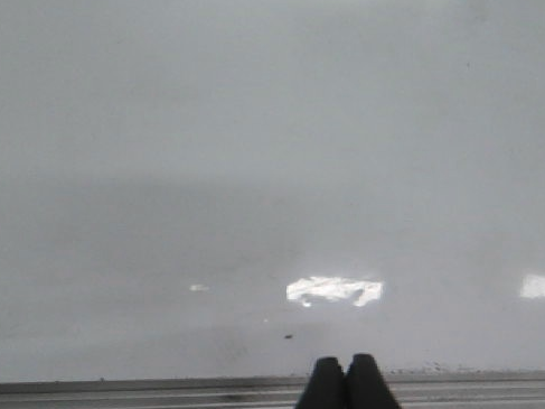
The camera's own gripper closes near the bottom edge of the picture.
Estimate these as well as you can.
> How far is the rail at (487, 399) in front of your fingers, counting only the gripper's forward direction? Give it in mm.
44 millimeters
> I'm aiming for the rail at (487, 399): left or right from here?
Right
